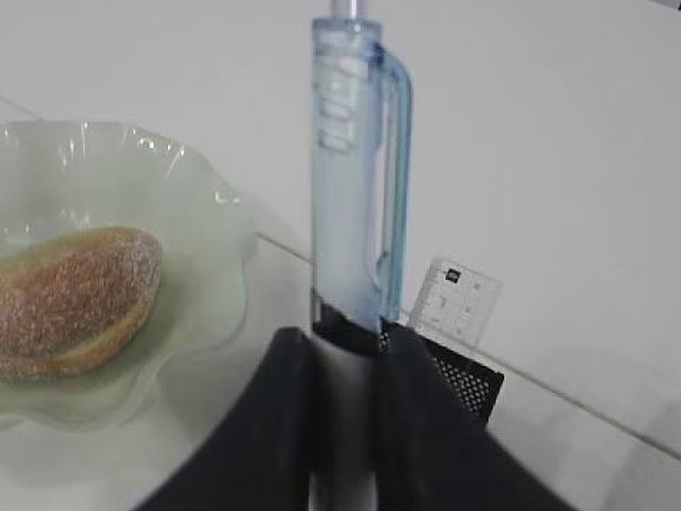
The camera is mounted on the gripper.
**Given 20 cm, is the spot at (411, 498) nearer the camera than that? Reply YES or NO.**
YES

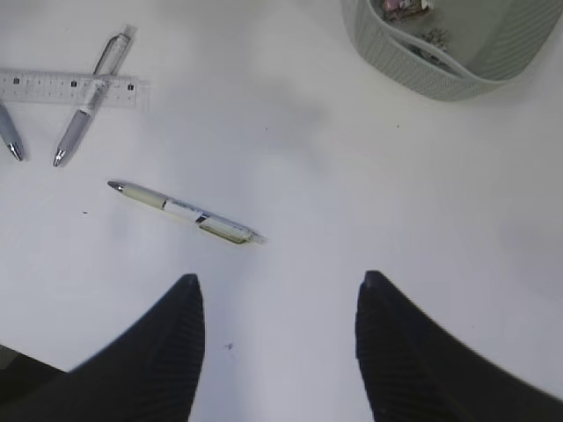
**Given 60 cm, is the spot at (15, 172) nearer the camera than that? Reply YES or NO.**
YES

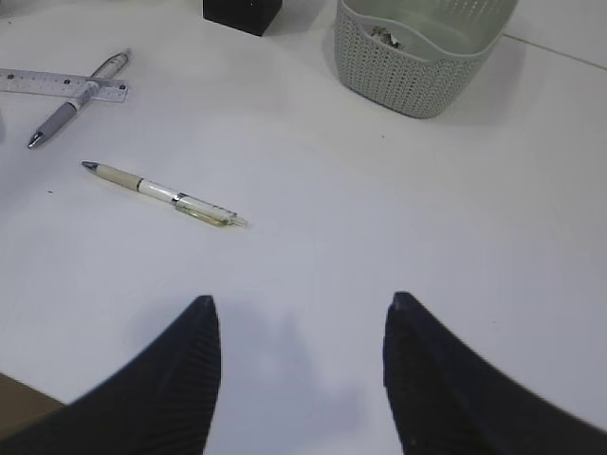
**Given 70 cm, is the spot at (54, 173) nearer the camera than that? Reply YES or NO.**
YES

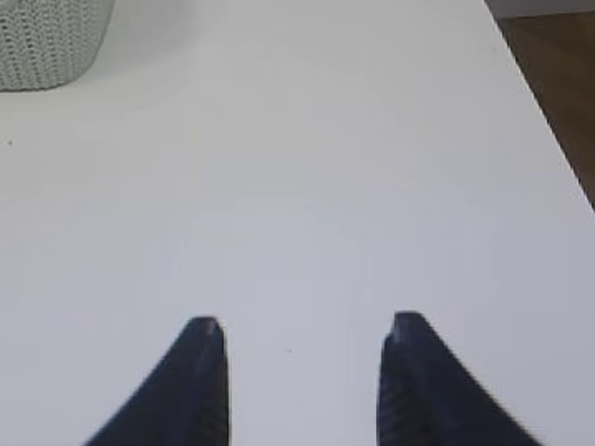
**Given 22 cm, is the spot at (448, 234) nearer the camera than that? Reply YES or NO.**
NO

